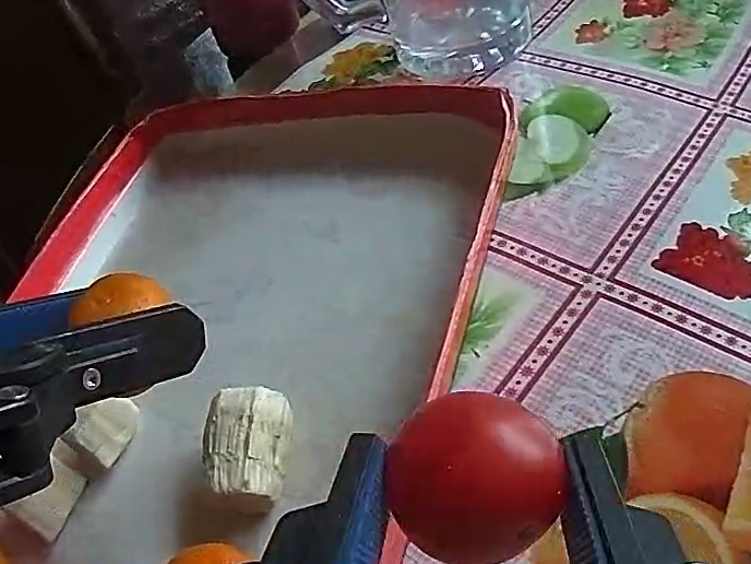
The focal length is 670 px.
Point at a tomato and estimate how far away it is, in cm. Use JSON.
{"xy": [473, 467], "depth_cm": 10.7}
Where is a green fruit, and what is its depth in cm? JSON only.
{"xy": [575, 102], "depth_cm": 31.5}
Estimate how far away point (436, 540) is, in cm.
11.0
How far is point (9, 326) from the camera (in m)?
0.16
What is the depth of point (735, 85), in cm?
30.3
